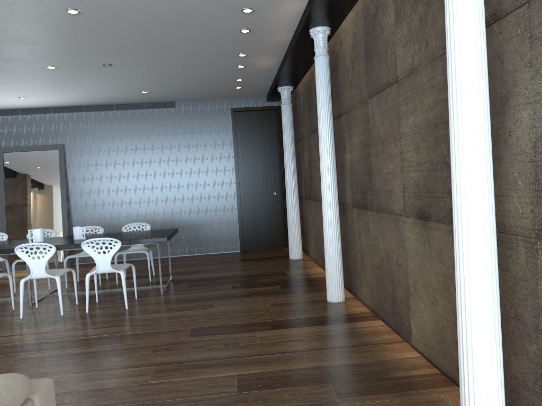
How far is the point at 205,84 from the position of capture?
7.70 m

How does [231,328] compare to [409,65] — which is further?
[231,328]

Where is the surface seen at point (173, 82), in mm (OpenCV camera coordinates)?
(-1539, -1906, 7398)

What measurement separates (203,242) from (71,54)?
14.8 feet

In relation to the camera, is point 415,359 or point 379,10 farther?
point 379,10

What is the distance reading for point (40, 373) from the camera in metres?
3.52

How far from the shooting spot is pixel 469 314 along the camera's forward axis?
206 cm

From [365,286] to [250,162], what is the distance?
5035 mm

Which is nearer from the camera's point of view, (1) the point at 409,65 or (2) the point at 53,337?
(1) the point at 409,65

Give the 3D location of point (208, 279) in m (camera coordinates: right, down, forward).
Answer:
(-0.88, 1.09, 6.67)

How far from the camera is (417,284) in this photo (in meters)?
3.37

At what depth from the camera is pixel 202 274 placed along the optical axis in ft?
23.3

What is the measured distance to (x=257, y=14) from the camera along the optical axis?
15.3 feet

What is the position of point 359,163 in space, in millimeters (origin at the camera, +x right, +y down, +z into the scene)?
(871, -390, 4637)

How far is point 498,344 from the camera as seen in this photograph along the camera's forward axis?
80.6 inches

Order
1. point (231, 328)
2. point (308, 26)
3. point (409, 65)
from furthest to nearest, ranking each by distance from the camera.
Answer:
point (308, 26)
point (231, 328)
point (409, 65)

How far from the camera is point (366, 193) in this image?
4455 mm

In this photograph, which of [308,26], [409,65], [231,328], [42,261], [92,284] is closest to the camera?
[409,65]

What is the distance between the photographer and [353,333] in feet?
13.0

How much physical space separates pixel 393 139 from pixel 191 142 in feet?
19.7

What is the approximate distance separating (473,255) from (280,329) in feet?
8.18

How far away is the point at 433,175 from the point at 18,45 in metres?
4.65

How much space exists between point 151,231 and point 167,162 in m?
2.70
